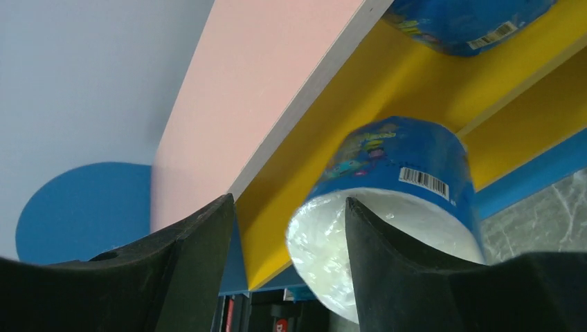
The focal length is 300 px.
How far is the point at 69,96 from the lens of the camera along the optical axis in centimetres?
38.8

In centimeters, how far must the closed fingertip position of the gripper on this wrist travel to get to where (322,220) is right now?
2.5

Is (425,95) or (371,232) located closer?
(371,232)

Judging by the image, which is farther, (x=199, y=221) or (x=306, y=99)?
(x=306, y=99)

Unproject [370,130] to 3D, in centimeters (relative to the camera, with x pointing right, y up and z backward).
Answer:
(4.5, 2.1, -18.7)

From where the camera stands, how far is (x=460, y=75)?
0.213 meters

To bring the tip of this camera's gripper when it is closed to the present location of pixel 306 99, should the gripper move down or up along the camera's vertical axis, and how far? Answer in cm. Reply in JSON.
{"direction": "up", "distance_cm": 5.1}

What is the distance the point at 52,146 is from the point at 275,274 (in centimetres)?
36.4

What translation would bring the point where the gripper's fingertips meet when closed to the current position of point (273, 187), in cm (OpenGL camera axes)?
(-2.8, -1.3, -25.8)

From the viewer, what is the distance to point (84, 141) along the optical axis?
1.431 ft

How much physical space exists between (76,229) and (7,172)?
17.8 centimetres

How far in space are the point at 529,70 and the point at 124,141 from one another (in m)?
0.494

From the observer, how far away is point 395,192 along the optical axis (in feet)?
0.447

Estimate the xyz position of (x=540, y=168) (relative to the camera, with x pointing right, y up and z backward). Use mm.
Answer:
(313, -5, -385)

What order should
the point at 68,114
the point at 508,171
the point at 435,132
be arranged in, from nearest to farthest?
the point at 435,132, the point at 508,171, the point at 68,114

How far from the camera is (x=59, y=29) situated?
0.336 metres

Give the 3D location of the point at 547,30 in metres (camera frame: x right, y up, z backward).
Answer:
(0.145, 0.078, -0.174)

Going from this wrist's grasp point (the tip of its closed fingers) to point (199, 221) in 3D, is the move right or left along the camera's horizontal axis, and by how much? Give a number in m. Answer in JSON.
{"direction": "left", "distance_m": 0.029}

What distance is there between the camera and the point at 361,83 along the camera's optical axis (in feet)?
0.969

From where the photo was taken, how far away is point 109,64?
379 mm

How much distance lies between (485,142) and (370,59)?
15.6 cm

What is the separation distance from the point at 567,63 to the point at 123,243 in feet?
1.678

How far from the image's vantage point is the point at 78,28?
0.342 meters

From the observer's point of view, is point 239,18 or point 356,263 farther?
point 239,18

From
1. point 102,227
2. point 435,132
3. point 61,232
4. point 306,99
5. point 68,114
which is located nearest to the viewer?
point 306,99

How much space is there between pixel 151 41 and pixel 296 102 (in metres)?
0.321

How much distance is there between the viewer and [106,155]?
1.527 feet
